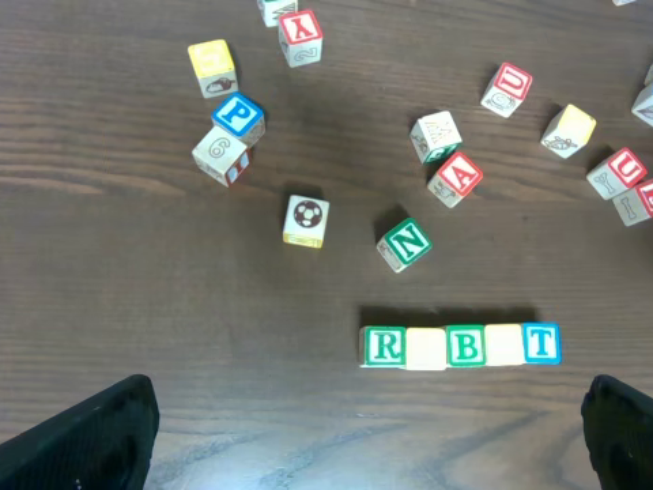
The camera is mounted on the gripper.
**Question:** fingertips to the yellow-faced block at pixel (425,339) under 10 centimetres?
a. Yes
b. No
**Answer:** b.

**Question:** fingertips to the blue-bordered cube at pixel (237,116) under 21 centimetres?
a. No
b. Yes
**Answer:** a.

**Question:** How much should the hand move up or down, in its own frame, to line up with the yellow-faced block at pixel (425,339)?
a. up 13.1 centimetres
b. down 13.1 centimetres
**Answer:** b.

